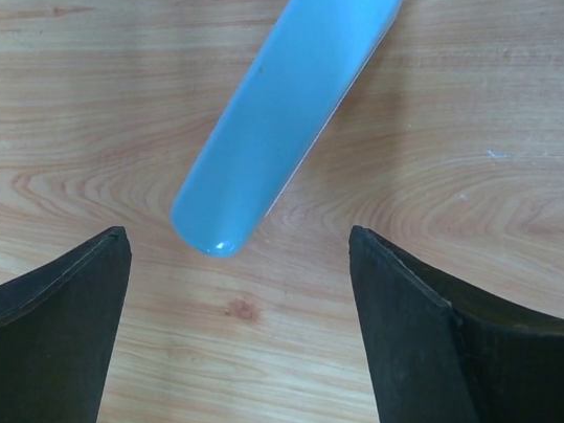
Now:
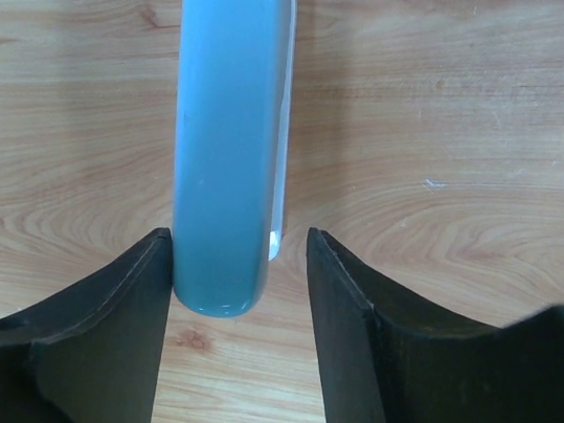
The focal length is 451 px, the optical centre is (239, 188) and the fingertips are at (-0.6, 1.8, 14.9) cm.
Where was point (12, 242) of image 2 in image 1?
[71, 206]
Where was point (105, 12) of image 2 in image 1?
out of view
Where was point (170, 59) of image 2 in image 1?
[238, 27]
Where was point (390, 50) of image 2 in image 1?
[458, 19]
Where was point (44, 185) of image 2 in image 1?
[107, 151]
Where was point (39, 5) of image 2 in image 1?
out of view
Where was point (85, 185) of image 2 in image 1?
[146, 151]
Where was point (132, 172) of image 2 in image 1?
[193, 138]
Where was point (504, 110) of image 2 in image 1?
out of view
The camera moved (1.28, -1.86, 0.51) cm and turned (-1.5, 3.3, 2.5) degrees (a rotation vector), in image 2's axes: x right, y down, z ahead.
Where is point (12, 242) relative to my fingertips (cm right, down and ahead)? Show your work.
Match in image 1: (71, 206)
Lens distortion: small
With the camera's turn undone = (71, 206) rotated by (1.5, -3.3, -2.5) degrees = (42, 203)
Shift in y = 203 − 242 = -39 px
Pixels from centre = 203 − 188 = 15 px
Depth = (focal length × move down − pixels from centre × move ahead) ÷ shift = (451 × (-1.86) − 15 × 0.51) ÷ (-39) = (-838.86 − 7.65) ÷ (-39) = -846.51 ÷ (-39) = 21.7 cm
Right of the camera = (x − centre x) × depth ÷ focal length = (12 − 239) × 21.7 ÷ 451 = -10.9 cm
Down from the camera = (y − centre y) × depth ÷ focal length = (242 − 188) × 21.7 ÷ 451 = 2.6 cm
Offset = (right, down, depth) − fingertips = (-10.9, 2.6, 21.7) − (-0.6, 1.8, 14.9) = (-10.3, 0.8, 6.8) cm
Between the fingers? no
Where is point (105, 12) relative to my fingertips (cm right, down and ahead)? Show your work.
Match in image 1: out of view, so can't triangulate
Depth ≈ 16.5 cm
Right of the camera = (x − centre x) × depth ÷ focal length = (105 − 239) × 16.5 ÷ 451 = -4.9 cm
Down from the camera = (y − centre y) × depth ÷ focal length = (12 − 188) × 16.5 ÷ 451 = -6.4 cm
Offset = (right, down, depth) − fingertips = (-4.9, -6.4, 16.5) − (-0.6, 1.8, 14.9) = (-4.3, -8.2, 1.6) cm
Between the fingers? no
